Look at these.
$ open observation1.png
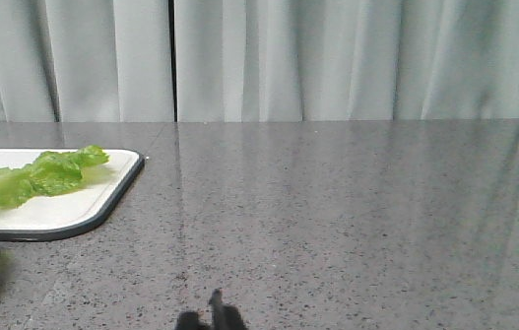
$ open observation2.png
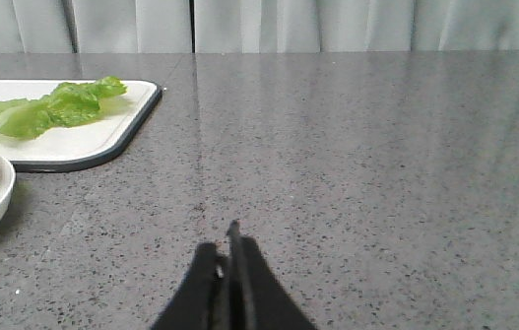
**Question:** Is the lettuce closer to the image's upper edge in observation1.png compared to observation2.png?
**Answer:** no

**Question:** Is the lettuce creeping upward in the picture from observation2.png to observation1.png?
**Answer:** no

